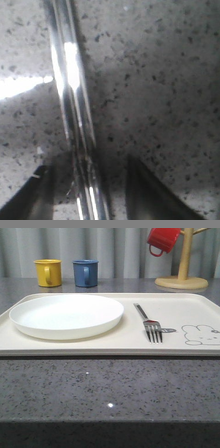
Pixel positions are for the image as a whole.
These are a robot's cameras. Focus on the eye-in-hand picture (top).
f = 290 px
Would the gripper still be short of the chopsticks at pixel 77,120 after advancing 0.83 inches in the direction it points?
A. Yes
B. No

B. No

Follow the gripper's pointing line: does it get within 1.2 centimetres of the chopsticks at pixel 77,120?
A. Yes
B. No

B. No

